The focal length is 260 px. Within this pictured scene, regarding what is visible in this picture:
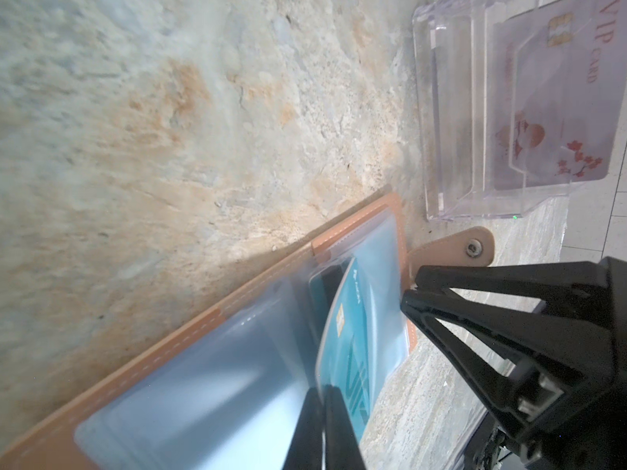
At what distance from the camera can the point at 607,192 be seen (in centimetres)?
44.9

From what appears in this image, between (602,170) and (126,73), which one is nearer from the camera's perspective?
(126,73)

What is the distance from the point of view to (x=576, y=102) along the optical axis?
136 mm

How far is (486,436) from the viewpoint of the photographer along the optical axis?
0.292 m

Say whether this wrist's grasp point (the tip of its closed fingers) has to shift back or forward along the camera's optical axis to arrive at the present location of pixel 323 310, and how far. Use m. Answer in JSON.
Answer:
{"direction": "forward", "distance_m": 0.023}

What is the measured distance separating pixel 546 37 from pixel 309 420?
0.638ft

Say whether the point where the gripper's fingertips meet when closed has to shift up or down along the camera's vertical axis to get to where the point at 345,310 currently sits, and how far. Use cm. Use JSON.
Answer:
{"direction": "up", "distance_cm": 2.5}

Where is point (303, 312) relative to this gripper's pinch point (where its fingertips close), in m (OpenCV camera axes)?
(-0.008, -0.024, 0.016)

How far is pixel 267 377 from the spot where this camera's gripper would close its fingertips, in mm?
24

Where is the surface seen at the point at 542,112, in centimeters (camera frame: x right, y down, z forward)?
(12.7, -6.3, 14.3)

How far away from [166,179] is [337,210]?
6.5 cm

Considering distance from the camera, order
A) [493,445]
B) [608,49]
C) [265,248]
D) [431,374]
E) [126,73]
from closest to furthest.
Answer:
[126,73] < [265,248] < [608,49] < [431,374] < [493,445]

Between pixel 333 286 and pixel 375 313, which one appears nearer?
pixel 333 286

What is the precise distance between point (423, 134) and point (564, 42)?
0.076 m

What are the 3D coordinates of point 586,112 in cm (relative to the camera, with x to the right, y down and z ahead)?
(14.5, -6.1, 13.7)

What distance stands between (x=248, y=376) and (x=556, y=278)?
14.6cm

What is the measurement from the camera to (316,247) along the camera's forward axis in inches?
4.37

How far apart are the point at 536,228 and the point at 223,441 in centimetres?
40.3

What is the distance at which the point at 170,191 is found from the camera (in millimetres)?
77

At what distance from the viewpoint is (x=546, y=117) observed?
0.143 m

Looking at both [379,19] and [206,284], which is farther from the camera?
[379,19]

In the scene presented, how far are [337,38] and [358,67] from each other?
0.52 inches

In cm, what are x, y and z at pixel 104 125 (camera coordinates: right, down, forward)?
(-5.1, -2.5, 6.7)

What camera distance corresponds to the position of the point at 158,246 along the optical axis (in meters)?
0.077

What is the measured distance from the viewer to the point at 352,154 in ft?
0.381

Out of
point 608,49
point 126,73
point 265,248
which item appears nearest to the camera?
point 126,73

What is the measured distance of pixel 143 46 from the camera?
0.229ft
